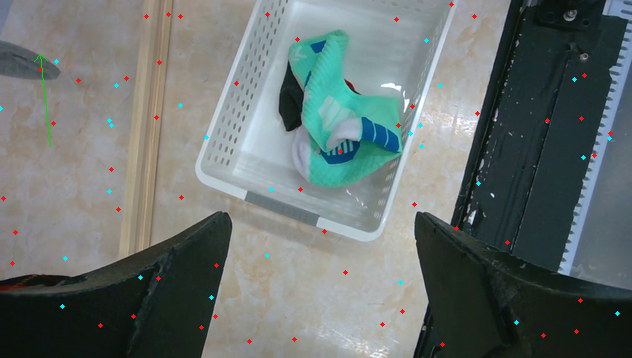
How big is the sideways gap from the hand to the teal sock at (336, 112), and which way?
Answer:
right: 17mm
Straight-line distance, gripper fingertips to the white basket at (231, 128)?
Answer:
about 269mm
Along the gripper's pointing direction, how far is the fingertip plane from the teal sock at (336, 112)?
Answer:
about 217mm
